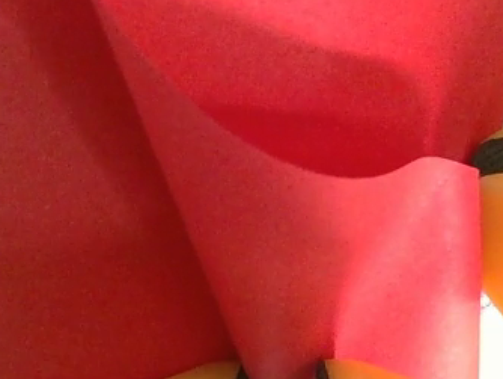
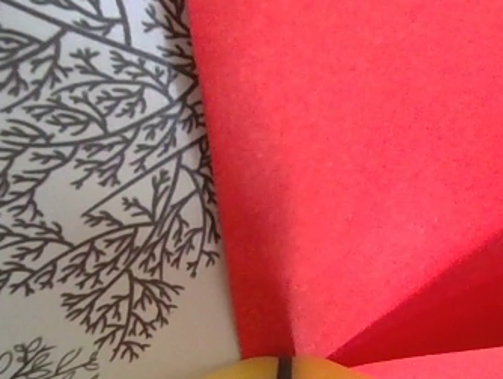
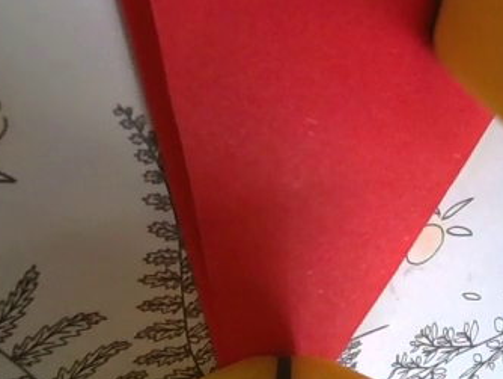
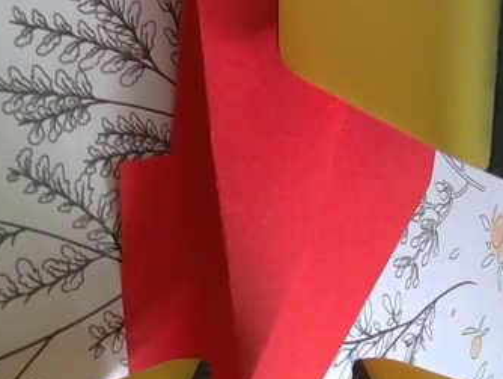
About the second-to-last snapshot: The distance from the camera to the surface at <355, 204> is 8.7cm.
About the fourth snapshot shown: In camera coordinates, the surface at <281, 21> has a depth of 9.7cm.
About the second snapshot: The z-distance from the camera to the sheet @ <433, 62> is 8.8cm.
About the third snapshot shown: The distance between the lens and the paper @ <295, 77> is 7.3cm.
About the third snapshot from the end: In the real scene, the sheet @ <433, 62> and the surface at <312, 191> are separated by 2.7cm, point to point.
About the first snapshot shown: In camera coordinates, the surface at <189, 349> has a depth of 8.5cm.
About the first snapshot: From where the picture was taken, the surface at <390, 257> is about 8.8cm away.
